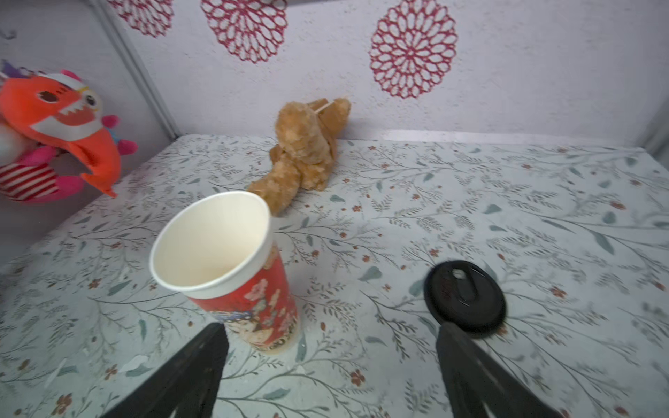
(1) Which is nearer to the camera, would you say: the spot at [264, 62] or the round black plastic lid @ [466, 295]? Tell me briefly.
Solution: The round black plastic lid @ [466, 295], by the look of it.
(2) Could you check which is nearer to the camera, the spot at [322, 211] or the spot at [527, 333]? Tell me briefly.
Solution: The closer one is the spot at [527, 333].
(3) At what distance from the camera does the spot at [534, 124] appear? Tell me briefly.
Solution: Roughly 19.8 inches.
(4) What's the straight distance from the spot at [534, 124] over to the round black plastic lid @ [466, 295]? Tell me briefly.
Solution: About 17.4 inches, straight-line.
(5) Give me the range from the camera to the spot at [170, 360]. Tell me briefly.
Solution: Roughly 2.9 inches.
